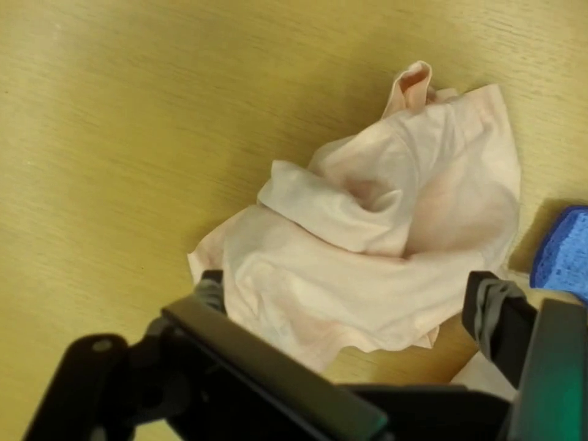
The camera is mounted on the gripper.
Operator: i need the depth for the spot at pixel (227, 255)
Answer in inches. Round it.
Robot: about 12 in
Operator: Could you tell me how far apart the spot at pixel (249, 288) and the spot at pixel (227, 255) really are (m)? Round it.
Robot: about 0.03 m
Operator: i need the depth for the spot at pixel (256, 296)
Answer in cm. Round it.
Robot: about 30 cm
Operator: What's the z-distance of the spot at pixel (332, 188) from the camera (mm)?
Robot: about 272 mm
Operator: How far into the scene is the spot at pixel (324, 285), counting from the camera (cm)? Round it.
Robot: about 29 cm
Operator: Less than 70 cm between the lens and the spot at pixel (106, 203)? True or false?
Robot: true
